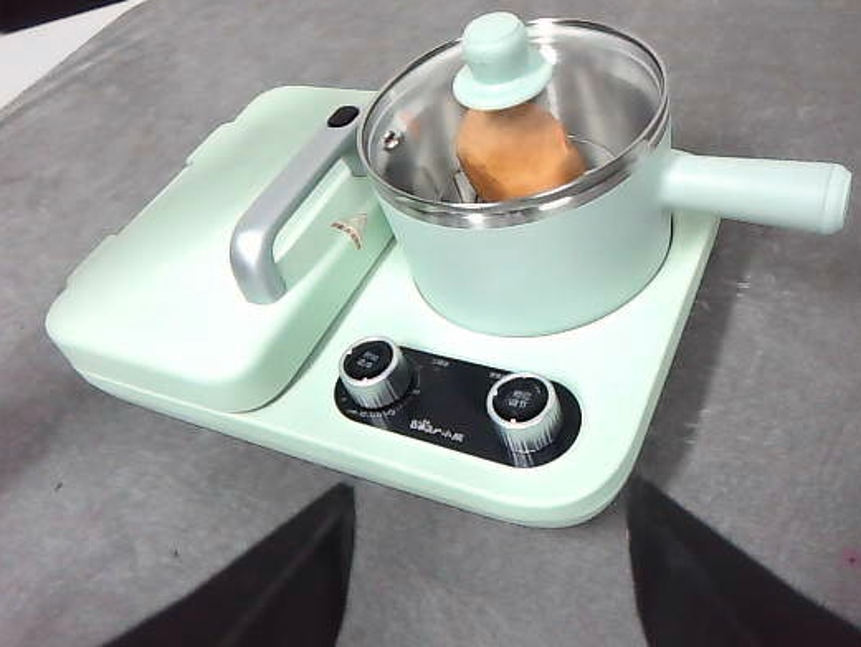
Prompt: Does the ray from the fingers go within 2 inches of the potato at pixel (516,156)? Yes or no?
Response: Yes

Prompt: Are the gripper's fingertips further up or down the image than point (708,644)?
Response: Up

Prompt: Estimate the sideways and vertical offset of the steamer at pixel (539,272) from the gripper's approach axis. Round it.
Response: Right: 3 centimeters and down: 3 centimeters

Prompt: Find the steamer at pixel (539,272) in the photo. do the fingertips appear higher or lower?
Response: Lower

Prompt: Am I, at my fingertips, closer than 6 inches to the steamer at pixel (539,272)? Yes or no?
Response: No

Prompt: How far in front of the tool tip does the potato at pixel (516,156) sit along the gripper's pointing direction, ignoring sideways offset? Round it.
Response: 27 centimeters

